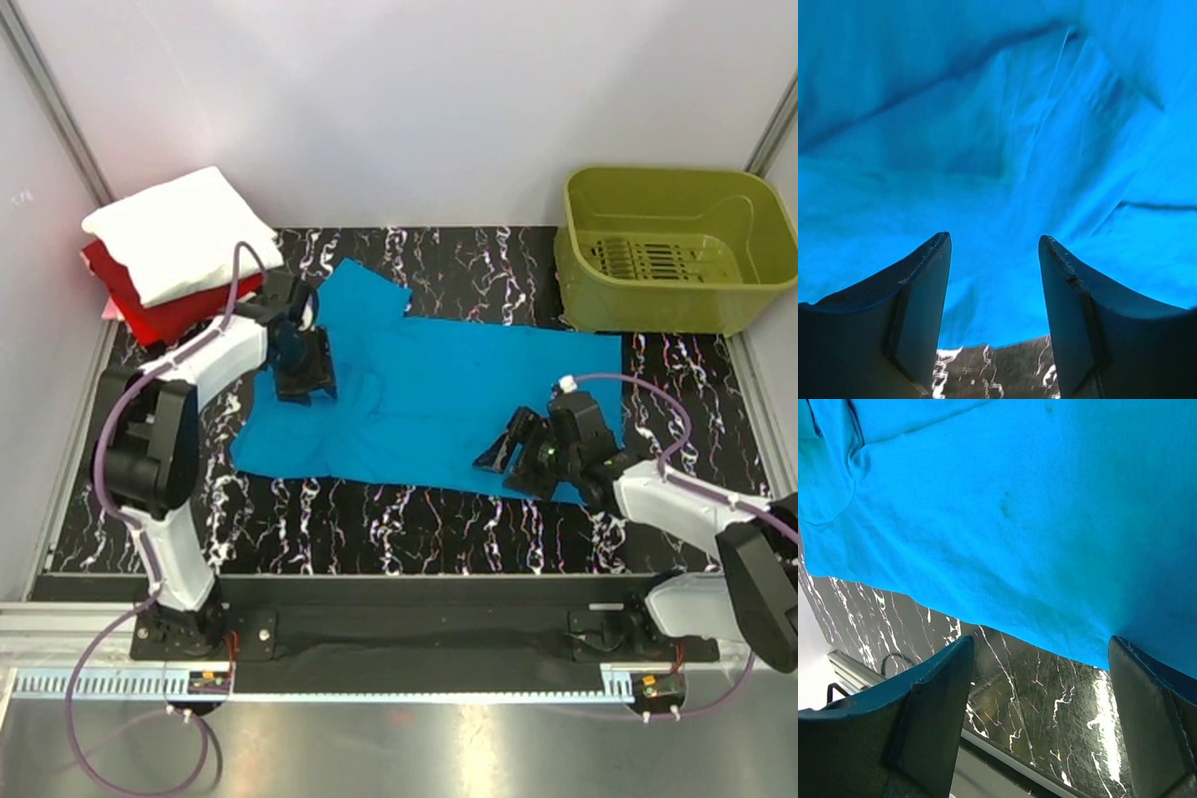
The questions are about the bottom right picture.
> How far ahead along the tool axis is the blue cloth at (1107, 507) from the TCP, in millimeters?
About 34 millimeters
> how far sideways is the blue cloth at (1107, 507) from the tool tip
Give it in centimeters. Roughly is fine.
Right 3 centimeters
